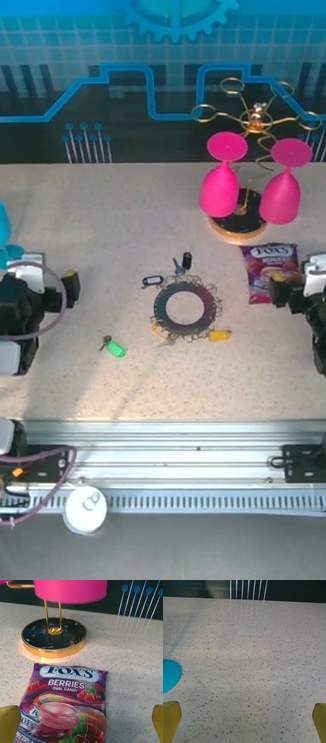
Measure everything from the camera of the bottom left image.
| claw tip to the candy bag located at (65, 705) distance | 8.4 centimetres |
